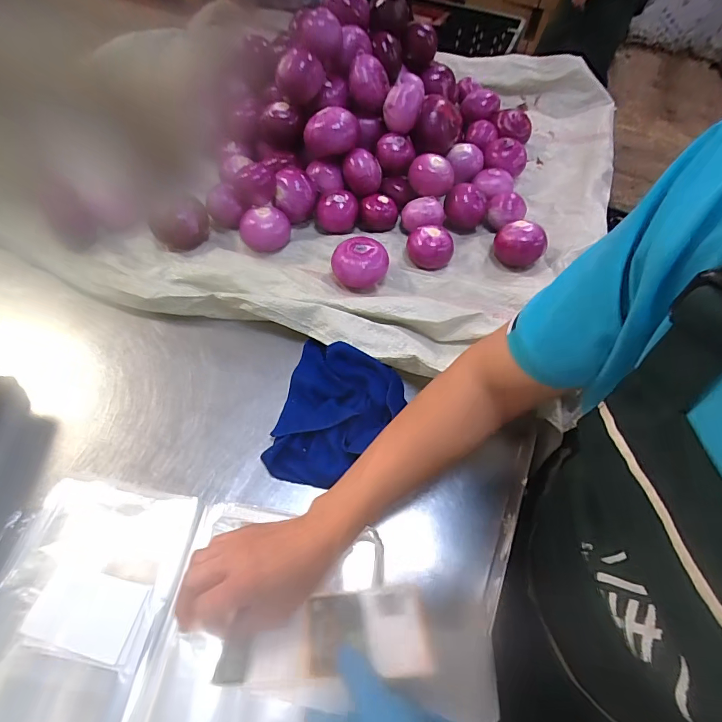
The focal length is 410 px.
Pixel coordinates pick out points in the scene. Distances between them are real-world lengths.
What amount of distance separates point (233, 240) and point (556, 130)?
74.7 cm

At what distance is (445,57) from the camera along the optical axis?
3.103 ft

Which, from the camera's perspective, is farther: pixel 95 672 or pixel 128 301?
pixel 128 301

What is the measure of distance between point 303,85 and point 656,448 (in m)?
0.71

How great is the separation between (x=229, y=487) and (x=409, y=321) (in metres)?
0.31

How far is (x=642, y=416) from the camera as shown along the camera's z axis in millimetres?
249

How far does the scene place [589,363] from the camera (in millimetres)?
287

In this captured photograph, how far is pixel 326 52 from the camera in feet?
2.10

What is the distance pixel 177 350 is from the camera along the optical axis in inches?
22.22

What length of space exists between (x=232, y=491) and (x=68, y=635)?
18.1 centimetres

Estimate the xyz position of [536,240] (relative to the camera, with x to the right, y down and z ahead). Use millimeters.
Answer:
(277, -193, 644)

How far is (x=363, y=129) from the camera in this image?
0.69 m

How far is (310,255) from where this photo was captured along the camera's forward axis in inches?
25.78

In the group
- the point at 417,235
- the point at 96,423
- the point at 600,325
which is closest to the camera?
the point at 600,325

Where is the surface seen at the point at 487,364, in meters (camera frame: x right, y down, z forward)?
(0.113, 0.003, 0.373)

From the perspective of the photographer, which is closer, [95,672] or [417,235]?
[95,672]

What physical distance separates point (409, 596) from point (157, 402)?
0.38 metres

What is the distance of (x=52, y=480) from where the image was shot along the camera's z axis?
1.504ft

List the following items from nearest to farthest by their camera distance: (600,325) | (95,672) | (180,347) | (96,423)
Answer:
(600,325) < (95,672) < (96,423) < (180,347)

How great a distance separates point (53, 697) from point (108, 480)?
18.3cm

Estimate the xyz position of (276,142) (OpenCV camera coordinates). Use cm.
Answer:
(-15.6, -39.9, 71.4)

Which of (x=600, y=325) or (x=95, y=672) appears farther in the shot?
(x=95, y=672)

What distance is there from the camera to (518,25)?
1.12 metres
